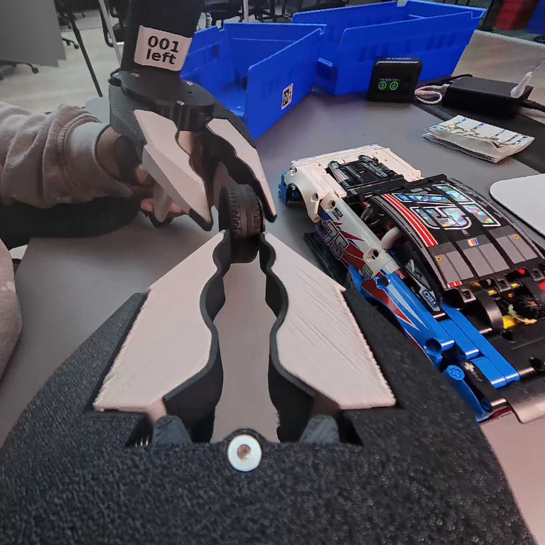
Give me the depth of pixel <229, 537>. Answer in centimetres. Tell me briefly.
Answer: Around 4.3 cm.
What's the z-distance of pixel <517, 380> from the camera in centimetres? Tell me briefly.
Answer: I'd say 15.7 cm.
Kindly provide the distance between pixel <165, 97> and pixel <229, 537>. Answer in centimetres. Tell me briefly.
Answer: approx 24.2 cm
